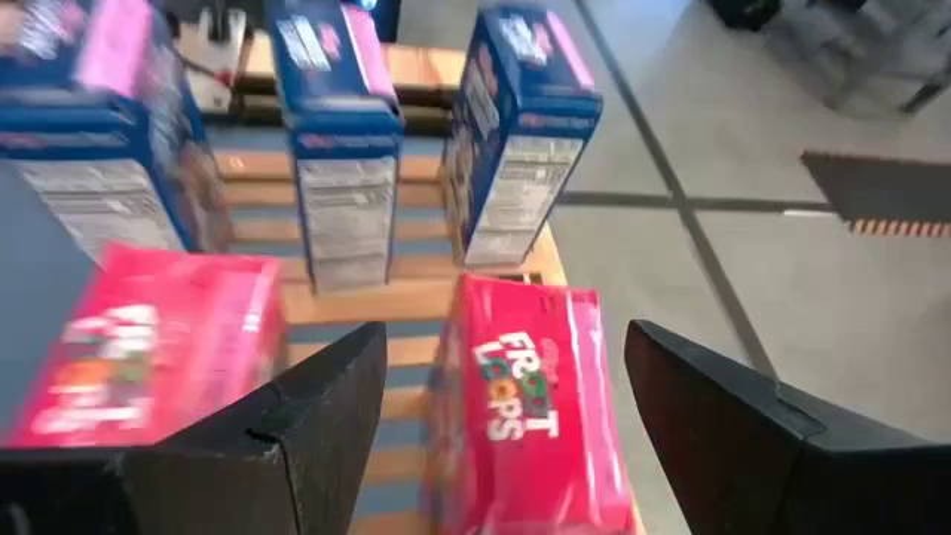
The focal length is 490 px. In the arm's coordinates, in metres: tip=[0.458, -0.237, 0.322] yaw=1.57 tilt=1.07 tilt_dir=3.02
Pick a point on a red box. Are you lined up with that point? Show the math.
Red box: at (511, 394)
Going straight down, the gripper lands at: (496, 385)
Offset right in the image: about 0.004 m
Offset up in the image: about -0.002 m
Image right, in the arm's axes = (cos(yaw), sin(yaw)) = (cos(1.57), sin(1.57)) = (0.001, 1.000)
Image up, in the arm's axes = (-sin(yaw), cos(yaw)) = (-1.000, 0.001)
Move = offset right * image right + offset up * image up = 0.004 * (0.001, 1.000) + (-0.002) * (-1.000, 0.001) = (0.002, 0.004) m
Target = tip + move = (0.458, -0.237) + (0.002, 0.004) = (0.460, -0.233) m
Distance to move = sqrt(0.002^2 + 0.004^2) = 0.004 m
Lined up (within 0.02 m)? 0.004 < 0.02, so yes
